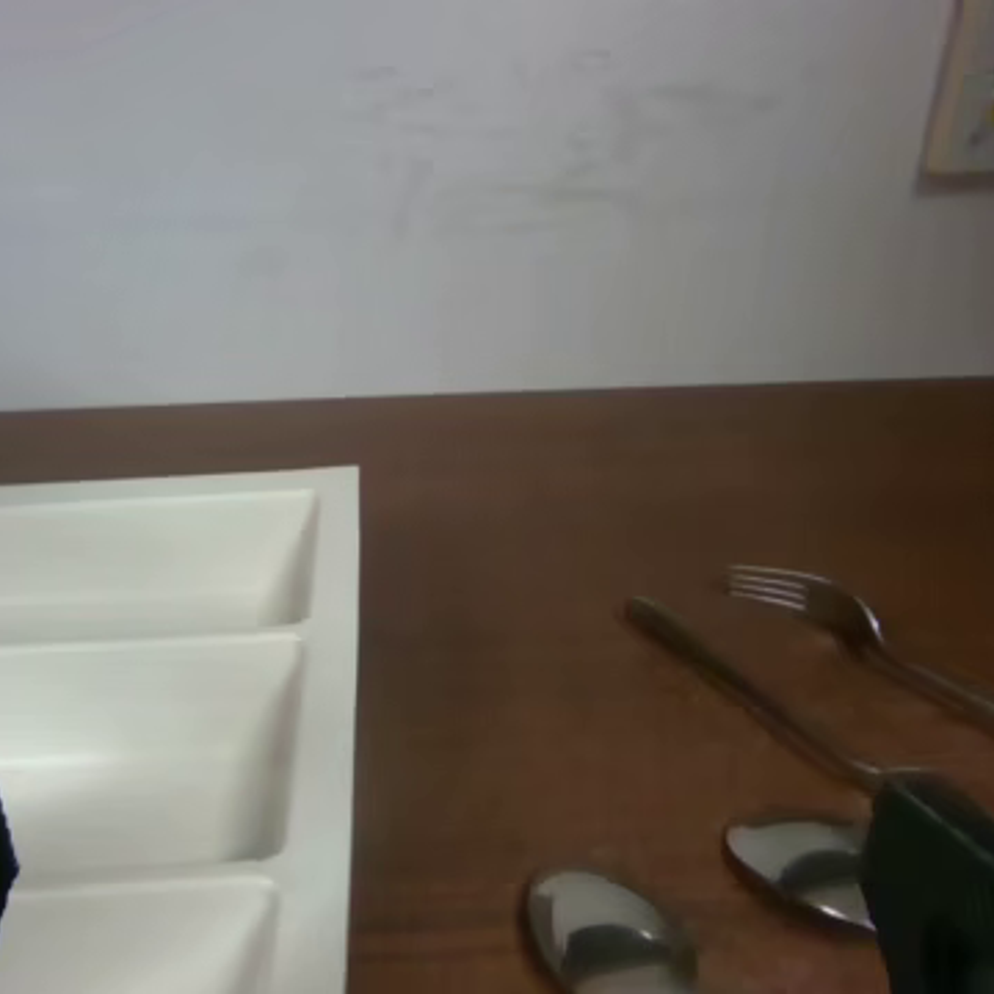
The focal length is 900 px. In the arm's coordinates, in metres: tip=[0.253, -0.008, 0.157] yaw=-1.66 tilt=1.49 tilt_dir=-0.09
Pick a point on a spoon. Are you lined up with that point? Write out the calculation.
Spoon: at (614, 948)
Going straight down, the gripper lands: below the picture
Error right in the picture ≈ 0.051 m
Error up in the picture ≈ 0.099 m
Picture right, in the arm's axes = (cos(yaw), sin(yaw)) = (cos(-1.66), sin(-1.66)) = (-0.089, -0.996)
Picture up, in the arm's axes = (-sin(yaw), cos(yaw)) = (0.996, -0.089)
Move = error right × picture right + error up × picture up = 0.051 × (-0.089, -0.996) + 0.099 × (0.996, -0.089) = (0.094, -0.060) m
Goal = tip + move = (0.253, -0.008) + (0.094, -0.060) = (0.347, -0.068) m
Length of the move = √(0.094² + (-0.060)²) = 0.112 m
Lined up (within 0.02 m)? 0.112 ≥ 0.02, so no
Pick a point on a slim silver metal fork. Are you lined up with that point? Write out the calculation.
Slim silver metal fork: at (804, 595)
Going straight down, the gripper lands: below the picture
Error right in the picture ≈ 0.168 m
Error up in the picture ≈ 0.268 m
Picture right, in the arm's axes = (cos(yaw), sin(yaw)) = (cos(-1.66), sin(-1.66)) = (-0.089, -0.996)
Picture up, in the arm's axes = (-sin(yaw), cos(yaw)) = (0.996, -0.089)
Move = error right × picture right + error up × picture up = 0.168 × (-0.089, -0.996) + 0.268 × (0.996, -0.089) = (0.252, -0.191) m
Goal = tip + move = (0.253, -0.008) + (0.252, -0.191) = (0.505, -0.199) m
Length of the move = √(0.252² + (-0.191)²) = 0.316 m
Lined up (within 0.02 m)? 0.316 ≥ 0.02, so no
